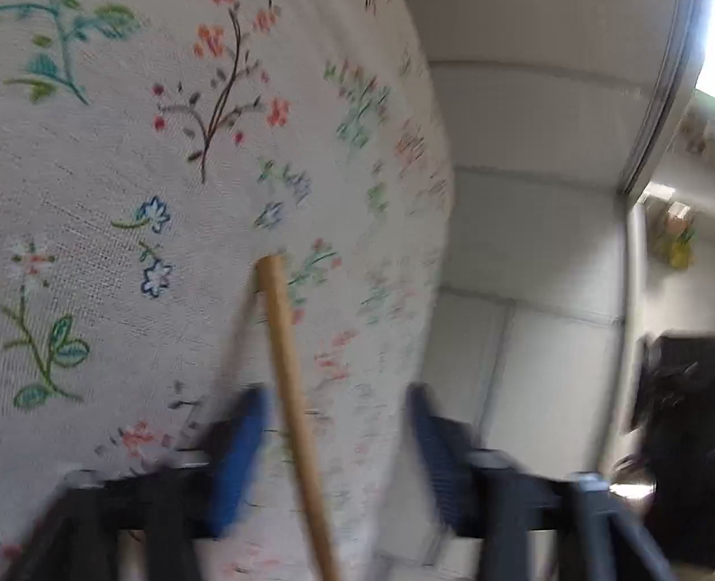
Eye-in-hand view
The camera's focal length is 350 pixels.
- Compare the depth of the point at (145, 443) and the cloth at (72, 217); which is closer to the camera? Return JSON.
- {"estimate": "cloth at (72, 217)"}
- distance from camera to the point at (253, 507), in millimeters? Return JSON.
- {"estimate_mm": 151}
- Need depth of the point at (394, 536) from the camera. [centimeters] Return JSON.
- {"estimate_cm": 74.9}
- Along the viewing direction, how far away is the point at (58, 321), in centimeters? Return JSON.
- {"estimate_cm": 6.2}
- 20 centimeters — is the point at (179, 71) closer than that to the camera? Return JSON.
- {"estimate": true}
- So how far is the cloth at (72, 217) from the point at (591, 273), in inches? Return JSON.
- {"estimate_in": 36.6}
